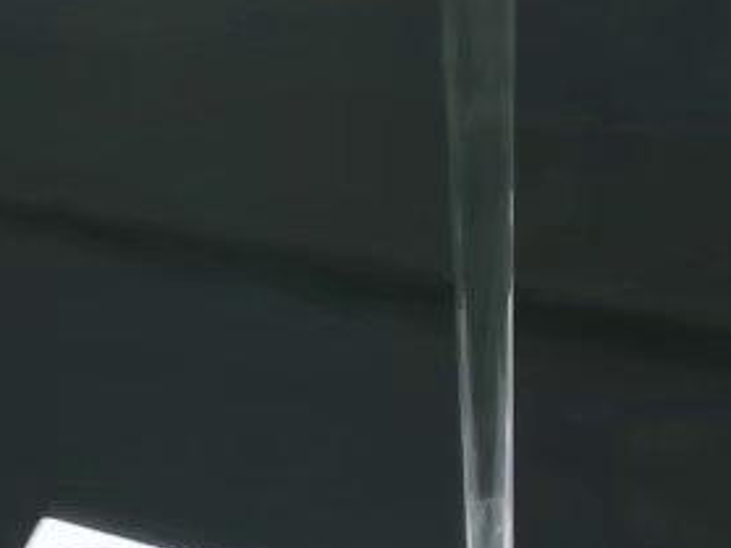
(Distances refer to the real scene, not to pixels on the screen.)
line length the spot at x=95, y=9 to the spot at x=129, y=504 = 30 cm
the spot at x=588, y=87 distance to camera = 69 cm
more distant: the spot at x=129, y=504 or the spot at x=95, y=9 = the spot at x=95, y=9
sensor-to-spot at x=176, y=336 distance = 57 cm
